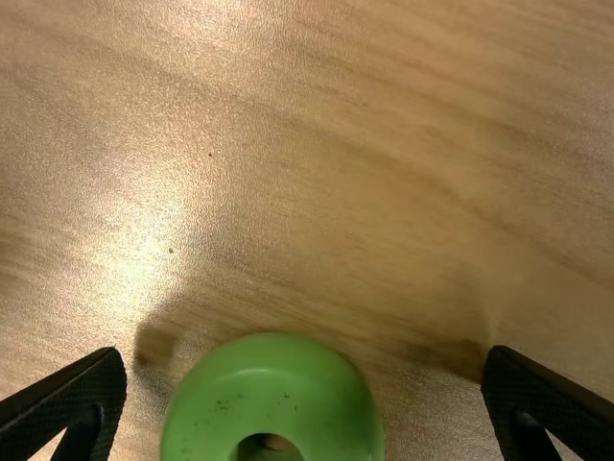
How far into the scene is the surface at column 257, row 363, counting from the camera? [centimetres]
8.2 cm
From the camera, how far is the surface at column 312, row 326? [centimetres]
9.8 cm
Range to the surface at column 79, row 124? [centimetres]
9.6 cm
